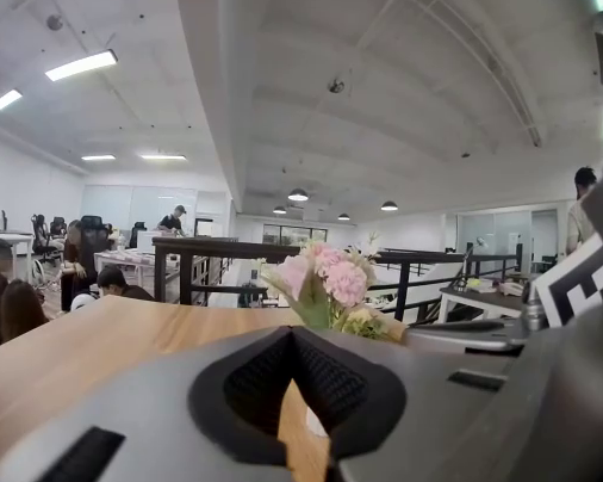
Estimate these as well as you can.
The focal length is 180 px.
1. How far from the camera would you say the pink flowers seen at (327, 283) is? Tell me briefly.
It's about 0.6 ft away.
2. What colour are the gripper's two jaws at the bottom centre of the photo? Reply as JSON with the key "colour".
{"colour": "black"}
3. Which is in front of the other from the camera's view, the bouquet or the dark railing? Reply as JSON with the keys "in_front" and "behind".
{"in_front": "bouquet", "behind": "dark railing"}
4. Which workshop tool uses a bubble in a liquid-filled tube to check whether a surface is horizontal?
A spirit level
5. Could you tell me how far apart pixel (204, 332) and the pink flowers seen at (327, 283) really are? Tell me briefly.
The distance is about 1.6 ft.
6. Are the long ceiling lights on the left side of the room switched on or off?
The long ceiling lights on the left are switched on.
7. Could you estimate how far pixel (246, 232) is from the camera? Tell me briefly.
The depth is 17.7 ft.
